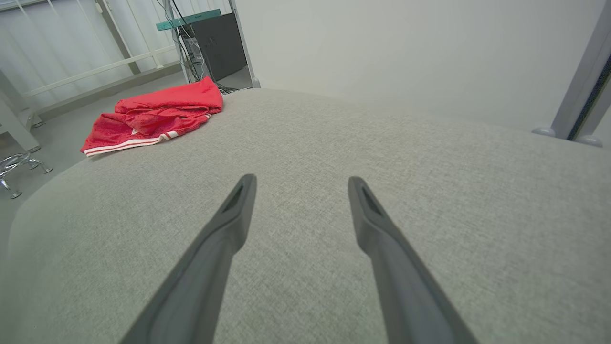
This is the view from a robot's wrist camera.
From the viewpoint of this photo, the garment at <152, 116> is 1.2 feet away.
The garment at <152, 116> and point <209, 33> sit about 6.0 feet from each other.
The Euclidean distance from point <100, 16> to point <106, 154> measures 9.5 feet.
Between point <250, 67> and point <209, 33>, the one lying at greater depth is point <209, 33>.
